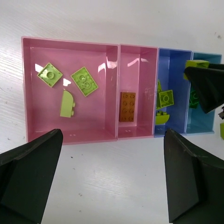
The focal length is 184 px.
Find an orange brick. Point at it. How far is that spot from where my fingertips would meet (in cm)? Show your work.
Where the fingertips would meet: pixel (105, 134), depth: about 14.9 cm
Orange brick: pixel (127, 107), depth: about 39.0 cm
Ahead = object depth - fingertip depth = 39.0 - 14.9 = 24.1 cm
Right of the fingertips: about 3.5 cm
Down from the fingertips: about -3.1 cm
Total distance = sqrt(ahead^2 + right^2 + down^2) = sqrt(24.1^2 + 3.5^2 + (-3.1)^2) = 24.5 cm
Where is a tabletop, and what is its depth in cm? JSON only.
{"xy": [113, 191], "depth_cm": 42.7}
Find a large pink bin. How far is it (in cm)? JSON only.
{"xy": [94, 112], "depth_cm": 37.9}
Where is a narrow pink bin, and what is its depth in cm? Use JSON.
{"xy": [137, 65], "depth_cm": 39.2}
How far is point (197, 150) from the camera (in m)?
0.099
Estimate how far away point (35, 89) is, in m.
0.338
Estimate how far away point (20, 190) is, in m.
0.091
